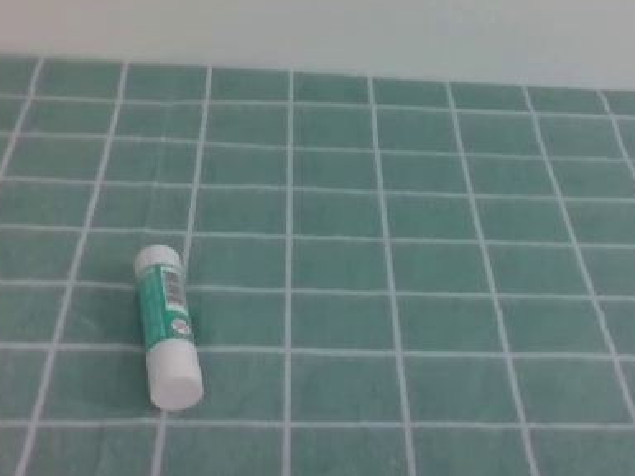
<question>Depth to the glue stick located at (175, 378), please. A rough figure will do.</question>
<answer>39 cm</answer>
<question>I'm curious how wide the glue stick located at (175, 378) is. A rough figure will do.</question>
<answer>2 cm</answer>
